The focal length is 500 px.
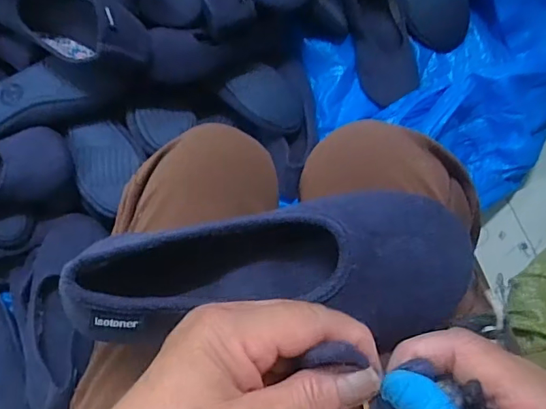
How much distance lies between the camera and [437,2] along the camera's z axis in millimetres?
836

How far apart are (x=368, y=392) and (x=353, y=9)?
0.731m

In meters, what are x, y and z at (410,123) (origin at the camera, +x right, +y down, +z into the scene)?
(0.219, -0.129, 0.776)

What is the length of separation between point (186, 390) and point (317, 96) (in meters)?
0.721

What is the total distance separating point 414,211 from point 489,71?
575 millimetres

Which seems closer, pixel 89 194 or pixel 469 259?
pixel 469 259

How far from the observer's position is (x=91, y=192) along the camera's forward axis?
0.712 metres

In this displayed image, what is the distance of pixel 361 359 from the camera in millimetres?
213

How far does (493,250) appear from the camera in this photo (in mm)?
819

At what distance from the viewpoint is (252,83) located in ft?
2.615

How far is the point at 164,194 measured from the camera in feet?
1.243

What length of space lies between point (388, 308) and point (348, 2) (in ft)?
2.165

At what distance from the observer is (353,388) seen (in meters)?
0.213

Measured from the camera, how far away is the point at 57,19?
0.687m

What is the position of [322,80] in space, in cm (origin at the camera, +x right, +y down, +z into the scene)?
(8.7, -21.7, 85.7)

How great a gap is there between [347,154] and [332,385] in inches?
8.15

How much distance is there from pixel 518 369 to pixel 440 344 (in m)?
0.031

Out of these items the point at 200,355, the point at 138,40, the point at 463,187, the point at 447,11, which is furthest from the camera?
the point at 447,11

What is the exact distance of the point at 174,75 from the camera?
2.412ft

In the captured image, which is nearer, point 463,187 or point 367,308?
point 367,308

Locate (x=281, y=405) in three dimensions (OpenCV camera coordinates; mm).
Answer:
(3, 79, 198)

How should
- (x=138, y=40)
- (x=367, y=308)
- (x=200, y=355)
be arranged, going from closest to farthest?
(x=200, y=355)
(x=367, y=308)
(x=138, y=40)
